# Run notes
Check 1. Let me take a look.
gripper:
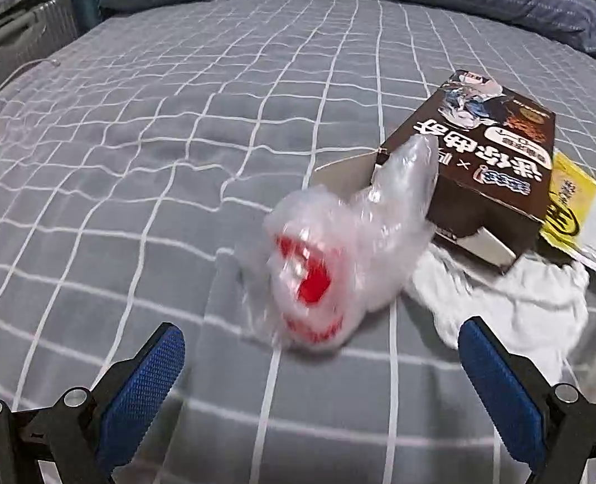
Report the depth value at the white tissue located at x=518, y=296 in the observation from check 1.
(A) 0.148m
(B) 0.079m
A
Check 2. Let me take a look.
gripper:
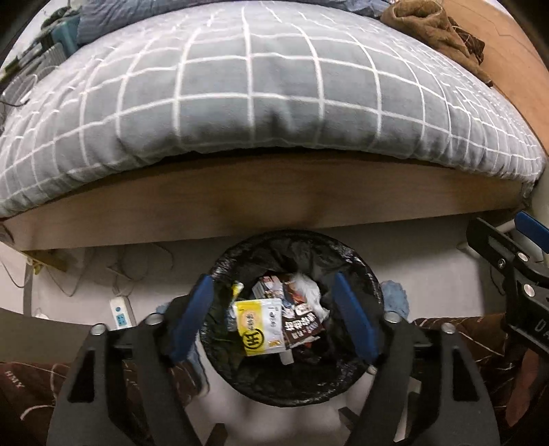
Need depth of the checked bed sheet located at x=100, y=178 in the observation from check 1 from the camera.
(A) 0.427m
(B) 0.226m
B
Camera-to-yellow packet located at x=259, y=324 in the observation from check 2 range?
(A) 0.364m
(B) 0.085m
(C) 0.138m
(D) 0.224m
A
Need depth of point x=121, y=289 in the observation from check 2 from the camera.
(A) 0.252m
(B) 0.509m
B
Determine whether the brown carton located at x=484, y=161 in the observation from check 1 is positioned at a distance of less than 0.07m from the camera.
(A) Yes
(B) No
B
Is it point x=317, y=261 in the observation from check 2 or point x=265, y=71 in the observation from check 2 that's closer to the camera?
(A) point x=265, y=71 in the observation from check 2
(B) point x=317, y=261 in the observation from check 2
A
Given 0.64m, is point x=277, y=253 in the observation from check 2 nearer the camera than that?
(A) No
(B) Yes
B
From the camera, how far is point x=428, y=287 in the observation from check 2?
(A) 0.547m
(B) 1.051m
A
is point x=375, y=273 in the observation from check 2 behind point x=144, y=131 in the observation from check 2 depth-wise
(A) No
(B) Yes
B
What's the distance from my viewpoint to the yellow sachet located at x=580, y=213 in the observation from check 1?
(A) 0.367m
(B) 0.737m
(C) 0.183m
C
